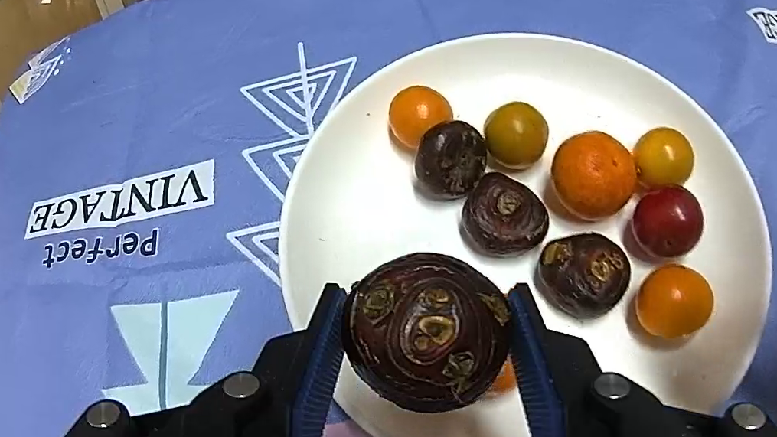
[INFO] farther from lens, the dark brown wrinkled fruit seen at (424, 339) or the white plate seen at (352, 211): The white plate
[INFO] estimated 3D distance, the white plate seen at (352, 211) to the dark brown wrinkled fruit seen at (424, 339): 15.5 centimeters
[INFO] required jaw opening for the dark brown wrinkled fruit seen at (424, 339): 3.8 centimeters
